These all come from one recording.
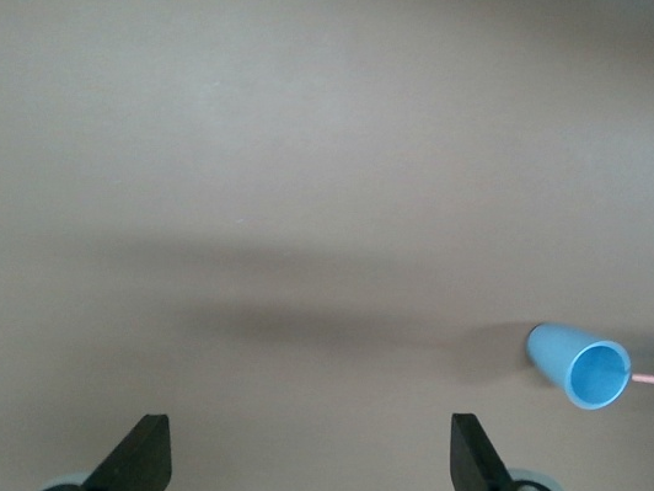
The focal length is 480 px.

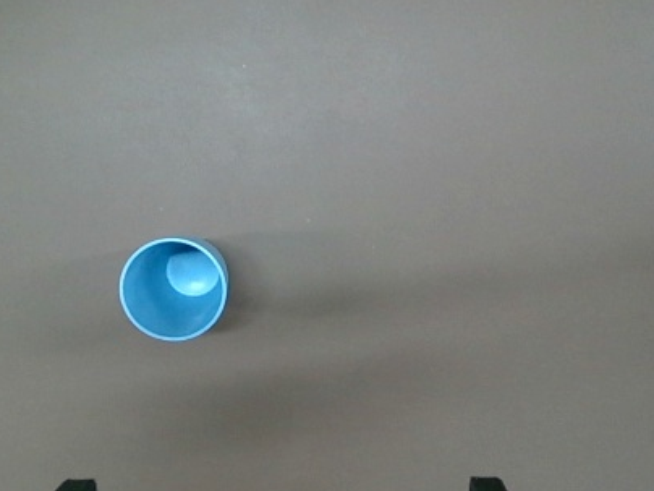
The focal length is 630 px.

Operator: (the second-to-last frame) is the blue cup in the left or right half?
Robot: Right.
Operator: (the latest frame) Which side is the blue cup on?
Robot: Left.
